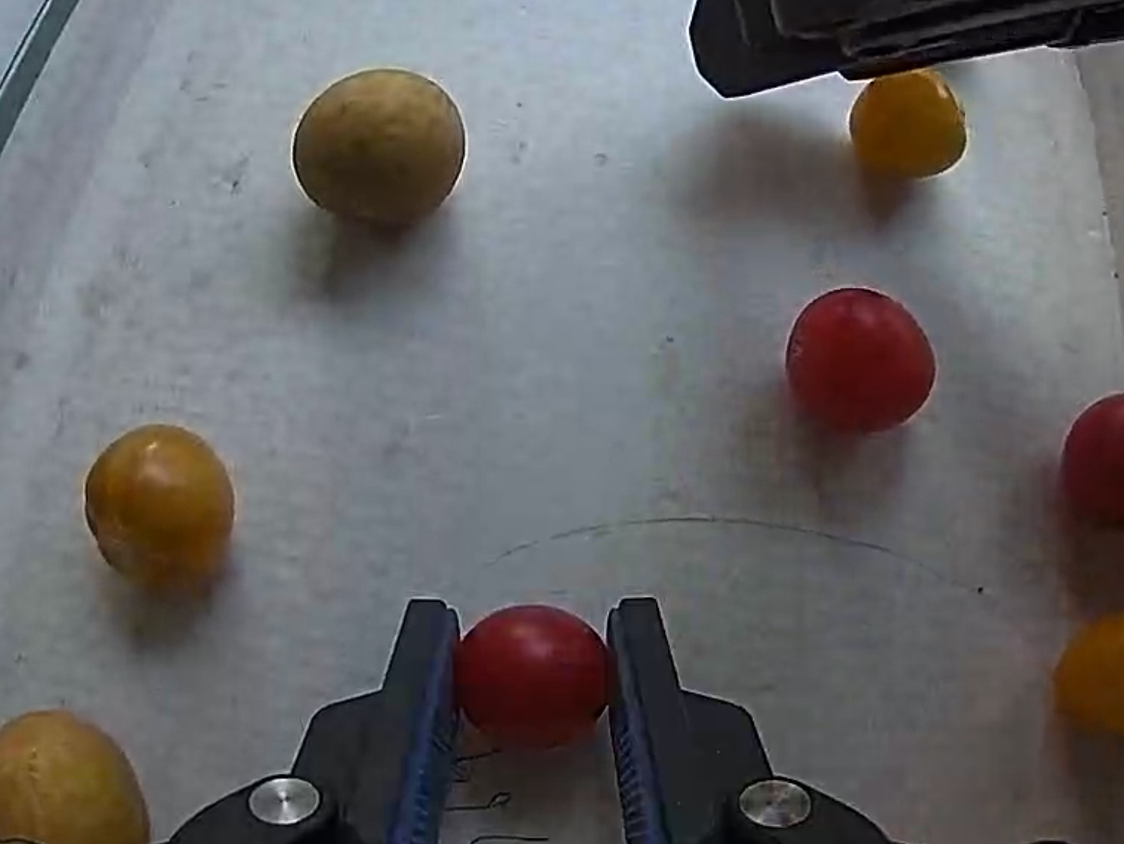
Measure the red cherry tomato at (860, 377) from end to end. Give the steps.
Actual span ≈ 2.1 cm
Edges: (860, 289), (860, 431)
Span in the image = 431 - 289 = 142 px
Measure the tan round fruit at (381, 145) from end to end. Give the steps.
Actual span ≈ 2.6 cm
Edges: (298, 126), (461, 164)
Span in the image = √((461 - 298)² + (164 - 126)²) = 167 px
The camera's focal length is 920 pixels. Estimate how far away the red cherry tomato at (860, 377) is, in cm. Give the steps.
Depth = focal length · actual span / span in the image = 920 · 2.1 / 142 = 13.6 cm
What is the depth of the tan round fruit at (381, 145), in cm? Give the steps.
Depth = focal length · actual span / span in the image = 920 · 2.6 / 167 = 14.3 cm
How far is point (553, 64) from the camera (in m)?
0.167
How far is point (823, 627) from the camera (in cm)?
13.2
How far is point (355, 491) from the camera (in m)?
0.138
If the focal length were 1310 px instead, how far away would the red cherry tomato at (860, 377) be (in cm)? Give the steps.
Depth = focal length · actual span / span in the image = 1310 · 2.1 / 142 = 19.4 cm
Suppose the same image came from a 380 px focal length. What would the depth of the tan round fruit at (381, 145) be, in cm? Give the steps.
Depth = focal length · actual span / span in the image = 380 · 2.6 / 167 = 5.9 cm
